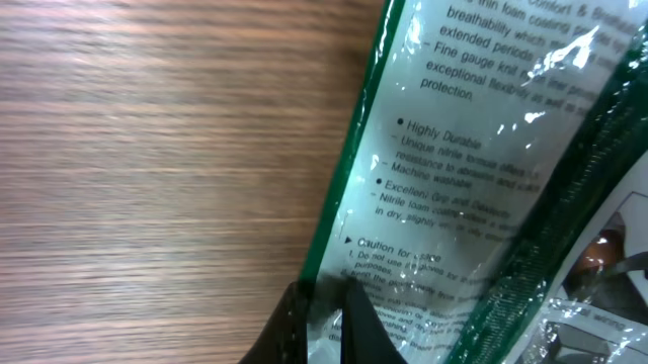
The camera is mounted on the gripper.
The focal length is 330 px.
Camera distance of the spot at pixel (x=576, y=277)? No need to be exact.
~10 cm
Range to the spot at pixel (x=201, y=298)? No need to be exact.
~10 cm
Where along the depth axis is the spot at pixel (x=625, y=327), counting from the camera? No need to be exact.
~11 cm
Please tell me whether the spot at pixel (x=403, y=299) or the spot at pixel (x=292, y=320) is farther from the camera.
the spot at pixel (x=403, y=299)
Does the spot at pixel (x=339, y=204) lie beyond 20 cm of the camera?
no
distance from camera to the spot at pixel (x=192, y=110)? No need to be exact.
~8 cm
Now find how far the spot at pixel (x=576, y=277) is from the spot at pixel (x=625, y=327). No need to be exact.
~3 cm
